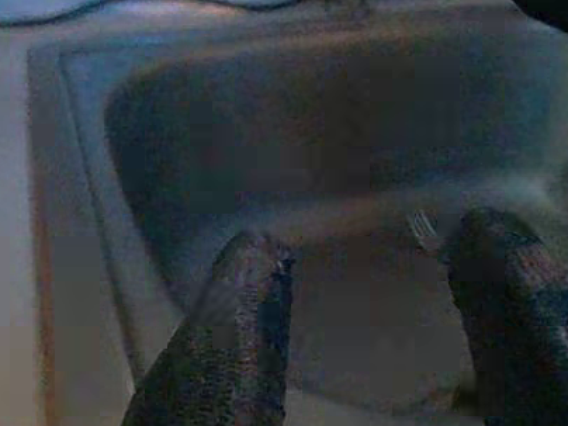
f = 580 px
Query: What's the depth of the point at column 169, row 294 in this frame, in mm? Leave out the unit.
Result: 186
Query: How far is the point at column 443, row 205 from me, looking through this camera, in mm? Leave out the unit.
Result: 525
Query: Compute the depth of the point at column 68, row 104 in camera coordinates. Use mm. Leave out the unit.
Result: 319
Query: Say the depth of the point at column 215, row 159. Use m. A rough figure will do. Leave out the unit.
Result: 0.43
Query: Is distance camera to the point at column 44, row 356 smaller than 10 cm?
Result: nope
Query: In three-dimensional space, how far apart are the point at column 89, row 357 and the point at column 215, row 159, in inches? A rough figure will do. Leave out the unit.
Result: 11
